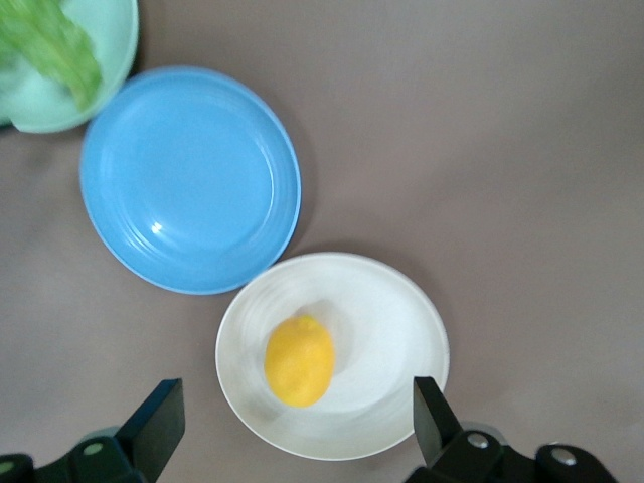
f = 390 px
The camera depth at the lettuce @ (36, 30) is 33 cm.
With respect to the gripper tips, the lateral displacement of the lettuce @ (36, 30) is 23 cm left.
